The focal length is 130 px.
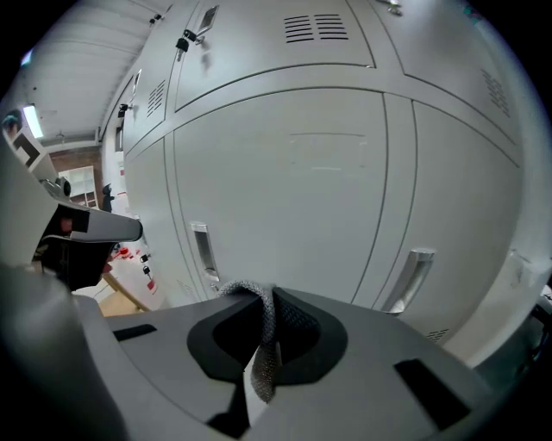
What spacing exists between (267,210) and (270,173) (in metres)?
0.038

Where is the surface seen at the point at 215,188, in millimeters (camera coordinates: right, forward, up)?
(-73, 147, 42)

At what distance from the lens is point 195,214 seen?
173mm

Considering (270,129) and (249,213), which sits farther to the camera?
(249,213)

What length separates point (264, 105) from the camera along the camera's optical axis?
0.101 m

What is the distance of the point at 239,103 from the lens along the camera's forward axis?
0.349ft

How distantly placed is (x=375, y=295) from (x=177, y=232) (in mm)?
318

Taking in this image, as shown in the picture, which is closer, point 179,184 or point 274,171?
point 274,171

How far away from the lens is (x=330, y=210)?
0.377 feet

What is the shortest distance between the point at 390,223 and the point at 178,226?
0.294 meters

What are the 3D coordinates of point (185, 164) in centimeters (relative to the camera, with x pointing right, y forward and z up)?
(-12.6, 15.2, 8.1)

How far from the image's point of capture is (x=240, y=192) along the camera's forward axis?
13.8 centimetres

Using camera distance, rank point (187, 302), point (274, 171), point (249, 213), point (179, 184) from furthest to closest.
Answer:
point (187, 302)
point (179, 184)
point (249, 213)
point (274, 171)

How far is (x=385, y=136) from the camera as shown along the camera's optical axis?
0.079 m

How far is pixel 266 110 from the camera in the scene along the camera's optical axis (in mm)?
102

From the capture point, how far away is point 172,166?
0.161 meters

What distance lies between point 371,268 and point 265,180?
145mm

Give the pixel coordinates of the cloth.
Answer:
[267,340]
